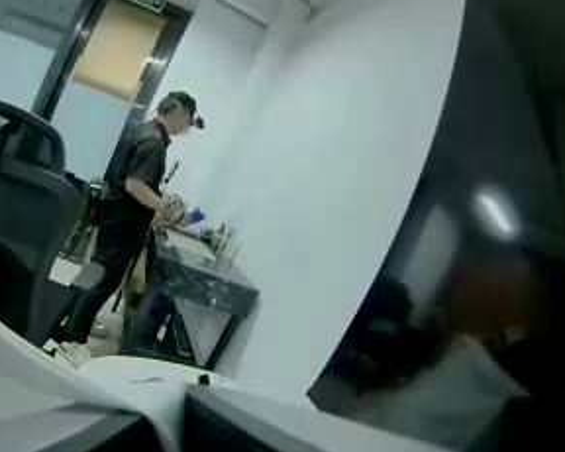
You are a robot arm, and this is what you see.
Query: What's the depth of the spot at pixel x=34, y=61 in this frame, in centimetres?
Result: 177.7
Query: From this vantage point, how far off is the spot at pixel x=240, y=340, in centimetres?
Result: 133.3
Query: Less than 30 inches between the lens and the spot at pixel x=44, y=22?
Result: No
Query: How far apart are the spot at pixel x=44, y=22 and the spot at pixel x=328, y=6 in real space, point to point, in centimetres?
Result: 238.5
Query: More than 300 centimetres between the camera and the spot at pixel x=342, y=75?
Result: No
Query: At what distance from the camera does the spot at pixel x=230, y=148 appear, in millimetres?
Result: 2203
